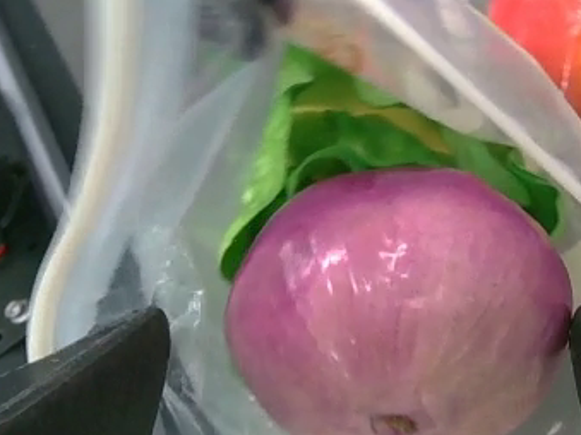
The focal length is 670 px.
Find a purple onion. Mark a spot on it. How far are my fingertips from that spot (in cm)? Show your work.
Where the fingertips would meet: at (368, 323), depth ≈ 14.9 cm
Purple onion: at (395, 303), depth ≈ 12.5 cm
Forward = object depth − fingertip depth = 12.5 − 14.9 = -2.4 cm
Right of the fingertips ≈ 0.5 cm
Down from the fingertips ≈ -0.7 cm
Straight-line distance = √(forward² + right² + down²) = √((-2.4)² + 0.5² + (-0.7)²) = 2.5 cm
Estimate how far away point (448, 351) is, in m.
0.127
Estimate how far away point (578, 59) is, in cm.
26.2
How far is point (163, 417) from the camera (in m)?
0.343
